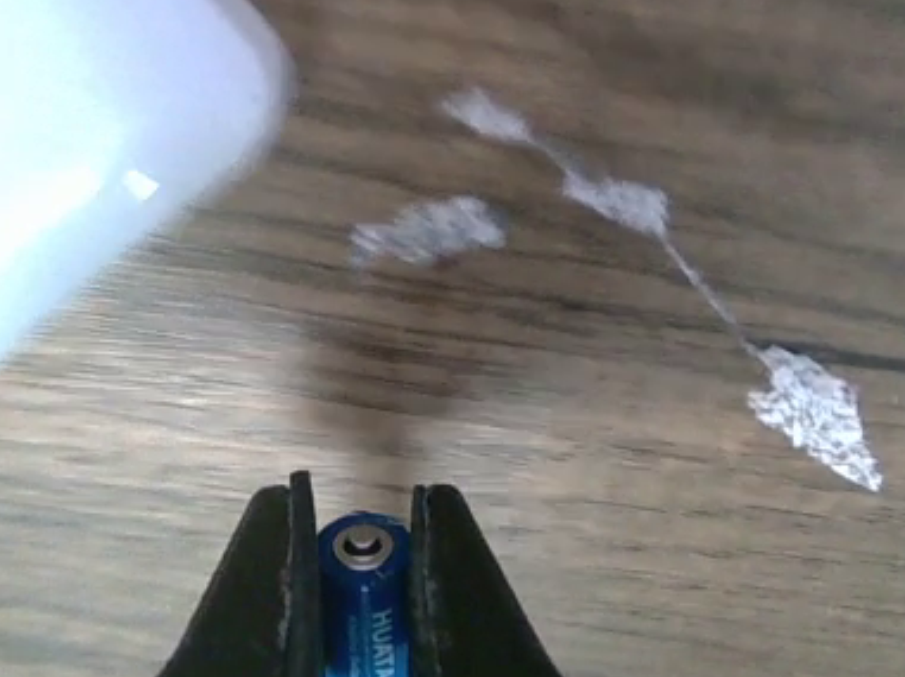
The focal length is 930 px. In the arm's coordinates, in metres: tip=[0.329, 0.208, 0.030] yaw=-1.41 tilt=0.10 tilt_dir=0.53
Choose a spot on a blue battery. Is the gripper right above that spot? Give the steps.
Blue battery: at (364, 547)
Where the gripper would land: (405, 543)
Offset right in the image: about -0.003 m
Offset up in the image: about 0.006 m
Image right, in the arm's axes = (cos(yaw), sin(yaw)) = (cos(-1.41), sin(-1.41)) = (0.160, -0.987)
Image up, in the arm's axes = (-sin(yaw), cos(yaw)) = (0.987, 0.160)
Move = offset right * image right + offset up * image up = -0.003 * (0.160, -0.987) + 0.006 * (0.987, 0.160) = (0.005, 0.004) m
Goal = tip + move = (0.329, 0.208) + (0.005, 0.004) = (0.334, 0.212) m
Distance to move = sqrt(0.005^2 + 0.004^2) = 0.006 m
Lined up (within 0.02 m)? 0.006 < 0.02, so yes
